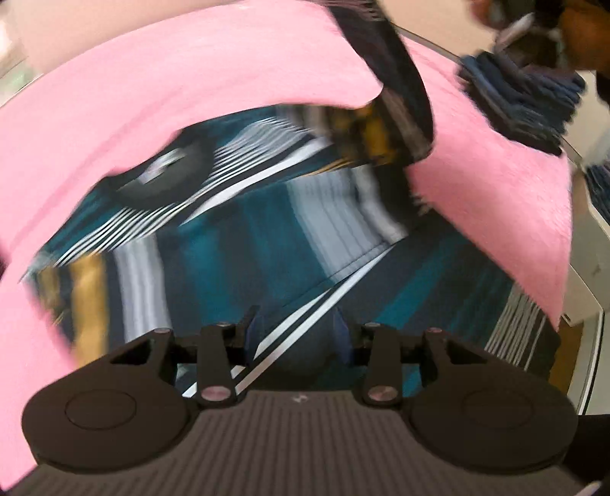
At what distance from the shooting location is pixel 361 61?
1.813ft

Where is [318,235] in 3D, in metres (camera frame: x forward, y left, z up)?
(0.306, -0.018, 0.013)

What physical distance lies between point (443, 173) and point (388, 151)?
0.318ft

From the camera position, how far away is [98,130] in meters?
0.369

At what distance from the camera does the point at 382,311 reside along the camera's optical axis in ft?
0.890

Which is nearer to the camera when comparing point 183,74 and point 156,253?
point 156,253

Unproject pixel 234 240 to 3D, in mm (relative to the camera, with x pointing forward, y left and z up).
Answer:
(294, 70, 8)

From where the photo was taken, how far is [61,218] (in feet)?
0.931

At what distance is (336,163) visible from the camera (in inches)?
14.23

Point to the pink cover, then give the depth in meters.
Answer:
(114,114), 0.391 meters

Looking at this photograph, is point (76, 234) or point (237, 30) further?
point (237, 30)

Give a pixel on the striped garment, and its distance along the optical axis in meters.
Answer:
(248,236), 0.298 meters

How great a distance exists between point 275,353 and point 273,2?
4.071 feet

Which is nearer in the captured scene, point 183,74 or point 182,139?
point 182,139

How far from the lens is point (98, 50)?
0.566 meters

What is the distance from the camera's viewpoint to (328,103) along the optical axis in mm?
437

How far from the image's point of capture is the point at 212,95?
16.65 inches

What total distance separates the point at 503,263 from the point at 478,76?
531 mm

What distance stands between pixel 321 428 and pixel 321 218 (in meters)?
0.274
